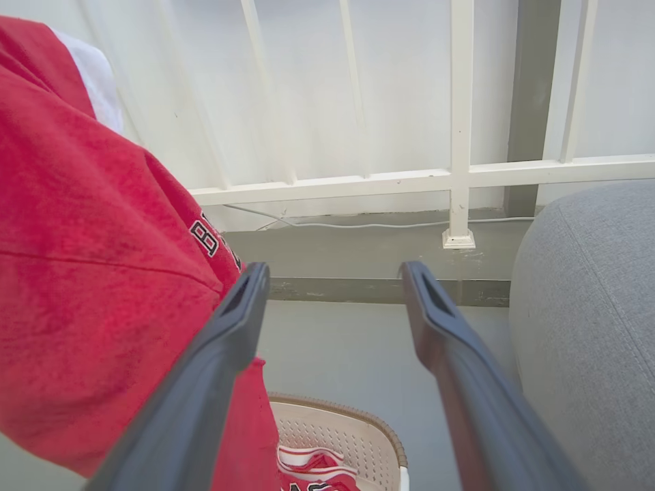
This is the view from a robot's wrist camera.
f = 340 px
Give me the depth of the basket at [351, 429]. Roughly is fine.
0.44 meters
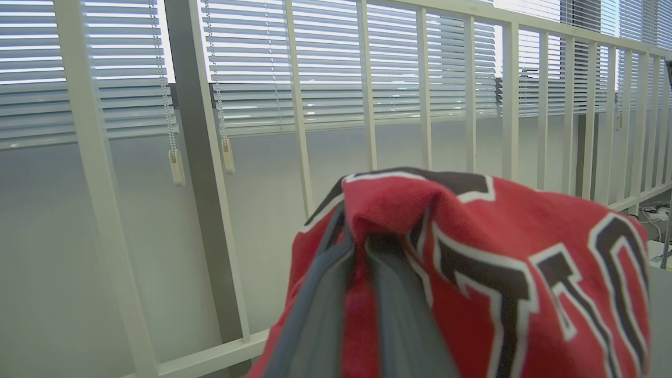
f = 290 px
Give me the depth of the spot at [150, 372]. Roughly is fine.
0.61 meters
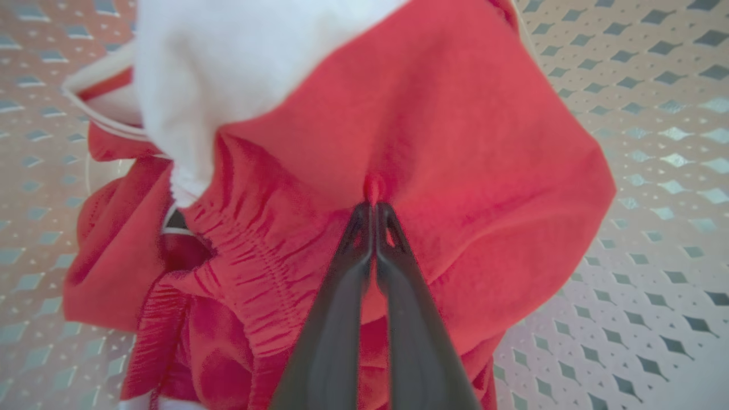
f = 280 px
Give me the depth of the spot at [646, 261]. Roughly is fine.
0.11 meters
